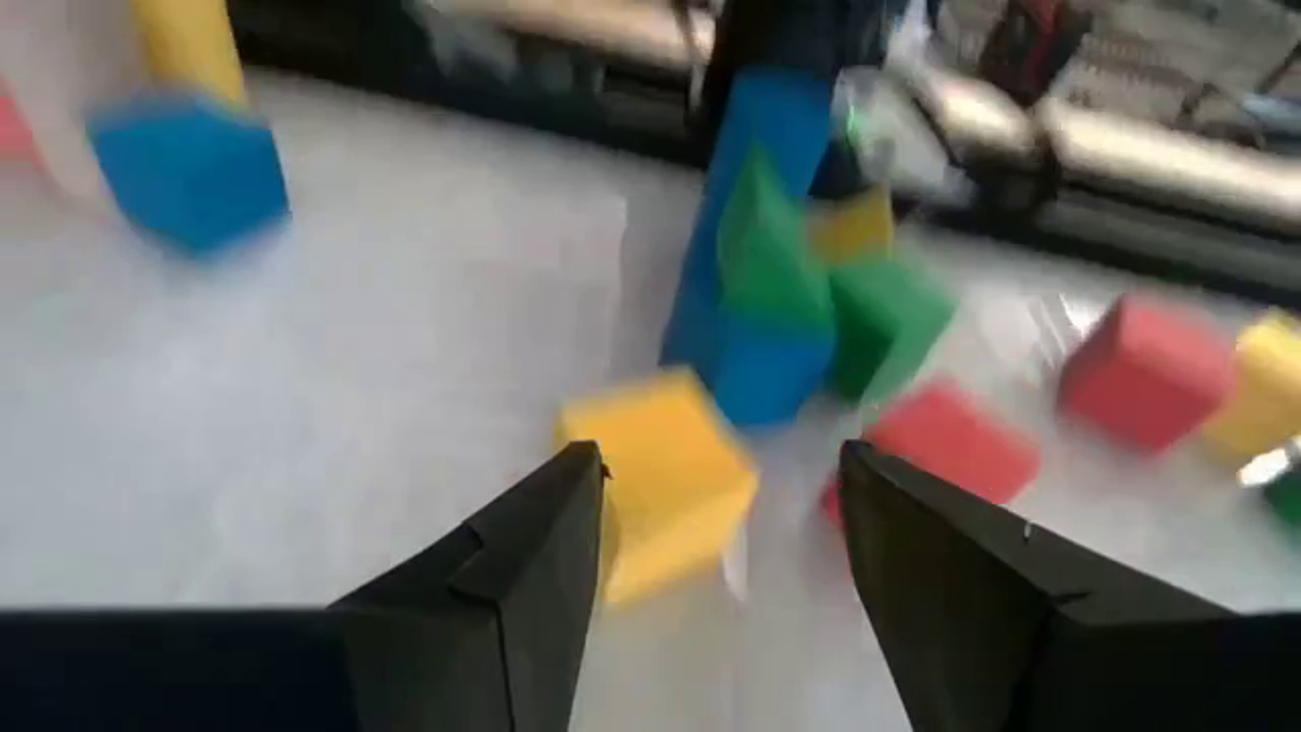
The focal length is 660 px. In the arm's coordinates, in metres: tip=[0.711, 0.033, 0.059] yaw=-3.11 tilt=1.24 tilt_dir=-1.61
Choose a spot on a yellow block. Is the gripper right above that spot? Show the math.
Yellow block: at (661, 478)
Going straight down, the gripper lands at: (681, 557)
Error right in the picture ≈ -0.006 m
Error up in the picture ≈ 0.010 m
Picture right, in the arm's axes = (cos(yaw), sin(yaw)) = (cos(-3.11), sin(-3.11)) = (-1.000, -0.032)
Picture up, in the arm's axes = (-sin(yaw), cos(yaw)) = (0.032, -1.000)
Move = error right × picture right + error up × picture up = -0.006 × (-1.000, -0.032) + 0.010 × (0.032, -1.000) = (0.006, -0.010) m
New position = tip + move = (0.711, 0.033) + (0.006, -0.010) = (0.717, 0.023) m
Distance to move = √(0.006² + (-0.010)²) = 0.012 m
Lined up (within 0.02 m)? 0.012 < 0.02, so yes
